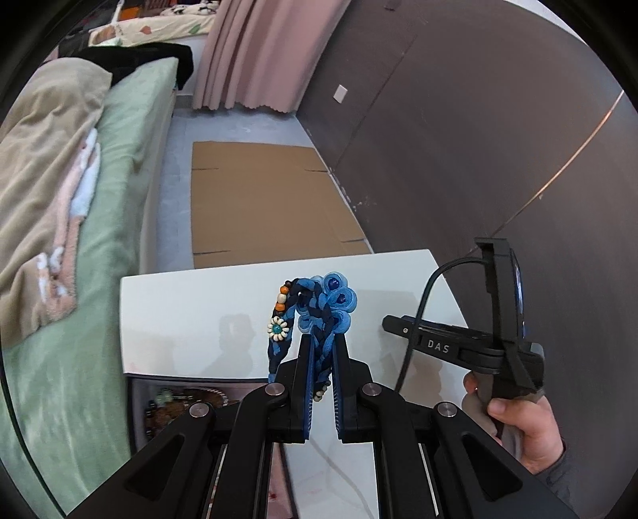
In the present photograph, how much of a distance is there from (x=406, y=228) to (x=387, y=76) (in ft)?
2.216

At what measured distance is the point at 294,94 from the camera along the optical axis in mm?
1220

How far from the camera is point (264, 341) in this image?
223 mm

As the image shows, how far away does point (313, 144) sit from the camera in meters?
1.311

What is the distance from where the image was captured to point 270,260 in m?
0.807

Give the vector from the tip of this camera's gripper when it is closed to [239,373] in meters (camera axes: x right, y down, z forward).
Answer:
(-0.072, 0.051, 0.068)

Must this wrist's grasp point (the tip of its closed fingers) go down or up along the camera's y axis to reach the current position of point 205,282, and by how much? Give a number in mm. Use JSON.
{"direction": "up", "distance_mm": 30}

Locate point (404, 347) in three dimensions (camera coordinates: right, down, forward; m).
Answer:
(0.102, 0.085, 0.279)

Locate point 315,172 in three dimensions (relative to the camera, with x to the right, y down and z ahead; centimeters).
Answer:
(-2.8, -52.9, 116.0)

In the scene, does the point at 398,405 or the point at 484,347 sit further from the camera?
the point at 484,347

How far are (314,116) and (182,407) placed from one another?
1.552 meters

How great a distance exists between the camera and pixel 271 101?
4.068 ft

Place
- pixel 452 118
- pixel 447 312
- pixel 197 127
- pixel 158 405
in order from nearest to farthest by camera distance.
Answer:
pixel 158 405
pixel 447 312
pixel 452 118
pixel 197 127

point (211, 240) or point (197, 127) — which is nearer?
point (211, 240)

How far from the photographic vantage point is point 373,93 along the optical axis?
2.762 feet

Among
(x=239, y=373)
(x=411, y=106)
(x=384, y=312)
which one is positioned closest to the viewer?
(x=239, y=373)

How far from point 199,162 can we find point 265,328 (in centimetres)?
101.1

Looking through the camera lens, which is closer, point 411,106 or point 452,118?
point 452,118

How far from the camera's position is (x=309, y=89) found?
1264mm

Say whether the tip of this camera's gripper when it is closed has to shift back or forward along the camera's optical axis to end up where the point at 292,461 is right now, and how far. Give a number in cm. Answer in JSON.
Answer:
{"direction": "forward", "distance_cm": 4.2}

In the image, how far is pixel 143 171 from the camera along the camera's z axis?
1.261ft

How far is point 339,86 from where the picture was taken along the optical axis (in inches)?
39.89

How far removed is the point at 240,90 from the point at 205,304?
4.883ft

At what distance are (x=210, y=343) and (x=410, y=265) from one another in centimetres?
29.5

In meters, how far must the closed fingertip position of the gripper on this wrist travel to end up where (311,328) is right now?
0.011

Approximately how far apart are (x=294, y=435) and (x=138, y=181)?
49.0cm

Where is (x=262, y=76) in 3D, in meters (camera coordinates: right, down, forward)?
(-0.337, -1.172, 1.045)
